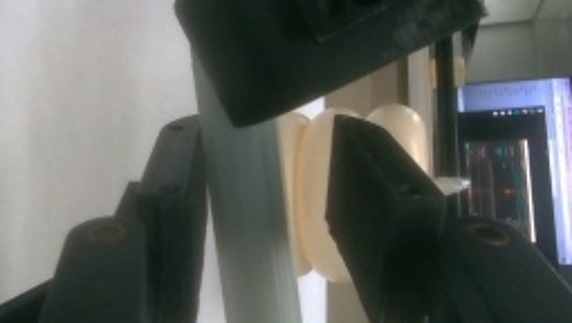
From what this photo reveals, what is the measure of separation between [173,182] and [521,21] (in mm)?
5000

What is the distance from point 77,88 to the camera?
0.15 m

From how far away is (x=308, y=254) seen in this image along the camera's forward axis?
0.28 m

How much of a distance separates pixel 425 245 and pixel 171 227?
0.123 ft

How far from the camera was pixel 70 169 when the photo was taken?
148mm

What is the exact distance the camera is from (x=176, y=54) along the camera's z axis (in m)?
0.21

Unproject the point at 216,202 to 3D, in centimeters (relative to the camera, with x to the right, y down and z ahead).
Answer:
(-1.2, 0.7, 8.0)

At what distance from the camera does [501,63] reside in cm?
452.2

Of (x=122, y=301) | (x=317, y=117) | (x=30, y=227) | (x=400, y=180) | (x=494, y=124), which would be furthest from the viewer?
(x=494, y=124)

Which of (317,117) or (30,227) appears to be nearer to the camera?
(30,227)

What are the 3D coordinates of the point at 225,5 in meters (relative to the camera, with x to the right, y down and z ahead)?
(-0.007, -0.018, 0.056)

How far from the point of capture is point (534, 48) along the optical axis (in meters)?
4.38

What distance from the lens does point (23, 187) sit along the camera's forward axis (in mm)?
130

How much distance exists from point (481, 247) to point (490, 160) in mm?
1844

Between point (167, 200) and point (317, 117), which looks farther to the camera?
point (317, 117)

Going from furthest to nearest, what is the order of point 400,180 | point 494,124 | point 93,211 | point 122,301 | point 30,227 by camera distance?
point 494,124 > point 93,211 > point 30,227 > point 400,180 > point 122,301

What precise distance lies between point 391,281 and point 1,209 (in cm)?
10.1

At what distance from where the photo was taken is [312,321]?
0.45m

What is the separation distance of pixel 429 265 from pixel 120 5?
146mm

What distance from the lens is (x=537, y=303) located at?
0.199 ft

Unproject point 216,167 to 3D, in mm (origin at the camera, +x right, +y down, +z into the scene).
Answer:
(-11, 1, 78)

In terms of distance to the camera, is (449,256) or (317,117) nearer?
(449,256)

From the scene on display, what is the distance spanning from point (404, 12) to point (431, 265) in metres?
0.04
